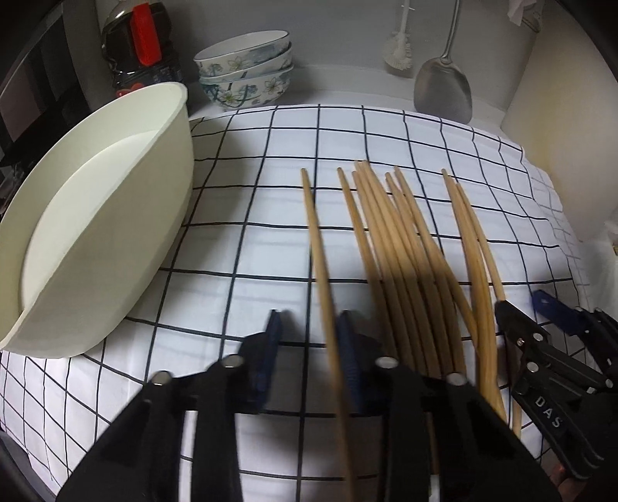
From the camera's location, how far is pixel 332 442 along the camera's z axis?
9.3cm

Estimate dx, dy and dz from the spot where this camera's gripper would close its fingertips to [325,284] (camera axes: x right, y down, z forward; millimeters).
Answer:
(9, -20, 6)

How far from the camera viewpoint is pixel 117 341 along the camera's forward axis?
111 millimetres

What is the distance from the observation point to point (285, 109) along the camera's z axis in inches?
8.41

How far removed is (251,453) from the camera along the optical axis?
0.290 ft

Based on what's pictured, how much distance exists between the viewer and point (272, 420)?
9.9cm

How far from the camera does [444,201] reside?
0.174 metres

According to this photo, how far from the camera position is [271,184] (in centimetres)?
17.8

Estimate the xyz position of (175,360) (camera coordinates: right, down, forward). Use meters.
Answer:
(-0.077, 0.058, 0.111)

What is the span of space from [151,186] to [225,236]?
0.066m

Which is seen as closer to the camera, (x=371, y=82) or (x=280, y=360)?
(x=280, y=360)

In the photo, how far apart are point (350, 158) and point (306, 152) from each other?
4.0 centimetres

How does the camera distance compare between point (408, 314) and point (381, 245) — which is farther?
point (381, 245)

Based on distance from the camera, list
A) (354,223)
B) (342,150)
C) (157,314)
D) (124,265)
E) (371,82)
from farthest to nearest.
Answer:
(371,82) → (342,150) → (354,223) → (157,314) → (124,265)

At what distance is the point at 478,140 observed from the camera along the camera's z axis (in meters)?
0.204

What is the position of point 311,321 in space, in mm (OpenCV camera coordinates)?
(1, 35, 127)

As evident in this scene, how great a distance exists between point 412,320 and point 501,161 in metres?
0.246

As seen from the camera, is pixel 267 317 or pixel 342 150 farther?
pixel 342 150

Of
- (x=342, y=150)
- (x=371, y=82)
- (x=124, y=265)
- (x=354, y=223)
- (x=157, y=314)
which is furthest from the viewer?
(x=371, y=82)

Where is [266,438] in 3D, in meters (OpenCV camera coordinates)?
(-0.022, 0.092, 0.093)

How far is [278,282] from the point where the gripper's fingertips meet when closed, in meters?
0.028

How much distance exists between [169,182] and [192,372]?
10.8cm

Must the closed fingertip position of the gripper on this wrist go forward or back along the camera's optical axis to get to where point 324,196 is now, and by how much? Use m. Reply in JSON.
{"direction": "forward", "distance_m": 0.041}

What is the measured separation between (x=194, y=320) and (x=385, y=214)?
0.142 m

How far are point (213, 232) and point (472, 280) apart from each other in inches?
7.26

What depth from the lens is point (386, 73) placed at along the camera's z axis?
261 millimetres

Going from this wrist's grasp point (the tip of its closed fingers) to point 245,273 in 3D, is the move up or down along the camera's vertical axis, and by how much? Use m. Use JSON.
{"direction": "up", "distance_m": 0.026}
